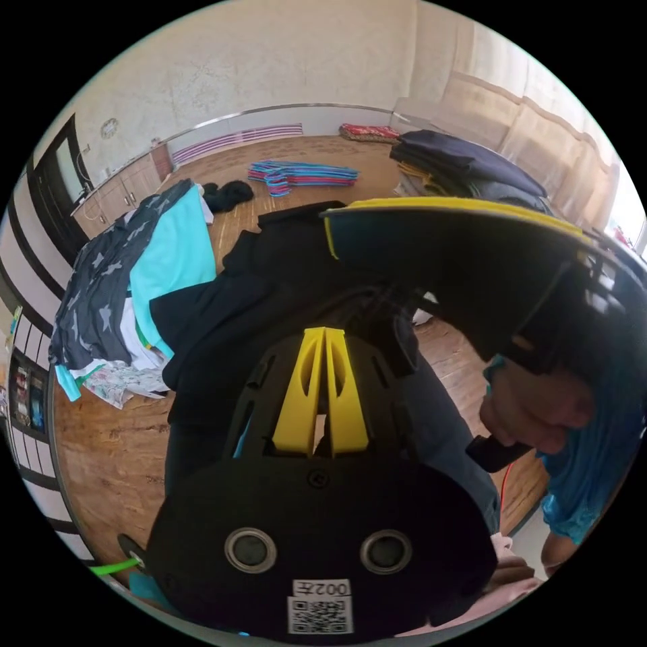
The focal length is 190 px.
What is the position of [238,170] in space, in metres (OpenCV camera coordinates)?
(-0.583, -1.051, 0.918)

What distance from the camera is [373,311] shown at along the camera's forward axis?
329 millimetres

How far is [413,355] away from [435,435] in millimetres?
109

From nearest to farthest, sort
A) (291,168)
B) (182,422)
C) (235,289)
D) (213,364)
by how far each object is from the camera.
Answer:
(182,422)
(213,364)
(235,289)
(291,168)

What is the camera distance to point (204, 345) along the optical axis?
31.7 centimetres

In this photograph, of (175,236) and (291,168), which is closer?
(175,236)

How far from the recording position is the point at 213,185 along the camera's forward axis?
66.8 cm

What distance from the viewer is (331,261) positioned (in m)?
0.41

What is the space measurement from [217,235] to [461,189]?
2.344 feet

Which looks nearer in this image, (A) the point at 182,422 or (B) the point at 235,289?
(A) the point at 182,422

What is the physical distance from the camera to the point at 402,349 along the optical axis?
0.23 m

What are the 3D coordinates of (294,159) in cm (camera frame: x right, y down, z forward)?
(-21.7, -115.1, 97.9)

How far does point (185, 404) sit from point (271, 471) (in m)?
0.31

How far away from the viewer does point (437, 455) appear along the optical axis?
0.18m

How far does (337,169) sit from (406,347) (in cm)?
82.8

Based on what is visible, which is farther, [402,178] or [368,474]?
[402,178]

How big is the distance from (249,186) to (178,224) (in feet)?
1.12

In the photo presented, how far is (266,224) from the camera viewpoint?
1.526 feet

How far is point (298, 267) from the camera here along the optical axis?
0.40 m

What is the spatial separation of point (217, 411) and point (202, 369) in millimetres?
86

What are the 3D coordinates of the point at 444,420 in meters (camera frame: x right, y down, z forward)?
(0.155, 0.119, 0.203)

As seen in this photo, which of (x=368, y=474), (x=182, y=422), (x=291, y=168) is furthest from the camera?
(x=291, y=168)

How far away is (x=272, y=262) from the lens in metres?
0.41
